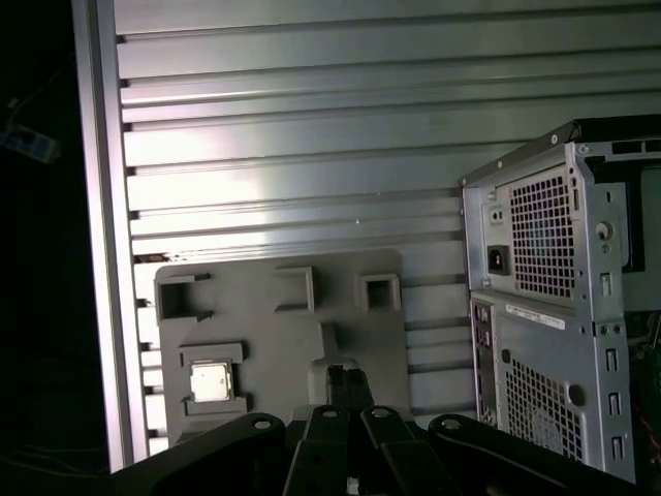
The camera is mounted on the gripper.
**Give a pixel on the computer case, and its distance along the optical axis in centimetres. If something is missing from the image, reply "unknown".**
column 558, row 342, 23 cm

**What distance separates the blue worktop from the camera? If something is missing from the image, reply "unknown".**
unknown

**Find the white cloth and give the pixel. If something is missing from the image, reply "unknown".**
unknown

